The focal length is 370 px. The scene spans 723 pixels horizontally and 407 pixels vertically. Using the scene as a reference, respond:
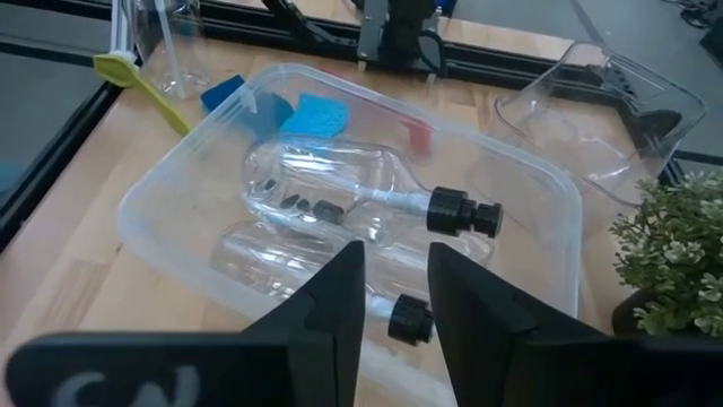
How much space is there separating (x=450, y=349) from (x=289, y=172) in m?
0.218

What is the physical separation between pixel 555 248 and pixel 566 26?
298.3cm

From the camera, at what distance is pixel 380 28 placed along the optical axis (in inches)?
21.75

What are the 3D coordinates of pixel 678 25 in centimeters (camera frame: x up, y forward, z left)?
(137.5, 282.7, -248.4)

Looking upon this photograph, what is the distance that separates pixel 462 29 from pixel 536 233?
41.4 centimetres

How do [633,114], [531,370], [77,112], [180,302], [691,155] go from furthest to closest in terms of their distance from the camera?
[691,155] > [633,114] > [77,112] > [180,302] > [531,370]

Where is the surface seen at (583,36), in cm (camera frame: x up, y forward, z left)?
(115.3, 253.0, -156.1)

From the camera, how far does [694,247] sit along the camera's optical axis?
0.232 meters

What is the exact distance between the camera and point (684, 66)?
2476mm

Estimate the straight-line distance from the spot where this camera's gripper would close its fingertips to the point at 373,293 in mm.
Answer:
150

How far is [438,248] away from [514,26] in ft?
9.342

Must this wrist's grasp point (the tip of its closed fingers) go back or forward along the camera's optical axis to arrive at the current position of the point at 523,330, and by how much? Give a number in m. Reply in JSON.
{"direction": "back", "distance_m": 0.050}

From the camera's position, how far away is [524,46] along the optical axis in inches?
25.10

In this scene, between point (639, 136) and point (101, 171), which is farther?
point (639, 136)

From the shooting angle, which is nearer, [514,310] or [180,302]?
[514,310]

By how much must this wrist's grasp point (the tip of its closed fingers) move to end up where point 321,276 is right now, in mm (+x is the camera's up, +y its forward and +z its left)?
(2, -28, 19)

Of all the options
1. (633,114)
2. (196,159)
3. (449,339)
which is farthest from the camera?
(633,114)

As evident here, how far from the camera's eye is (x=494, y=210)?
0.223 m

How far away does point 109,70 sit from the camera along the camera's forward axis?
44.7cm

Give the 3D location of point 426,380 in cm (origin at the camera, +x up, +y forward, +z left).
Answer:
(-8.6, 17.4, -3.2)

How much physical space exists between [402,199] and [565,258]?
0.106 meters

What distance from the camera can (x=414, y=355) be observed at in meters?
0.311

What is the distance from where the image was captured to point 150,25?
15.43 inches

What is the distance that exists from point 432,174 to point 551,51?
0.398 meters

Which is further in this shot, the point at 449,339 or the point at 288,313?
the point at 449,339

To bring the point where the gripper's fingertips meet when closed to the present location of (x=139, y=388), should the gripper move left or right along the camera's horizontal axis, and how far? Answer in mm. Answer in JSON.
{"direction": "left", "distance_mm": 32}

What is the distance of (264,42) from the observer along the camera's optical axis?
54.7 cm
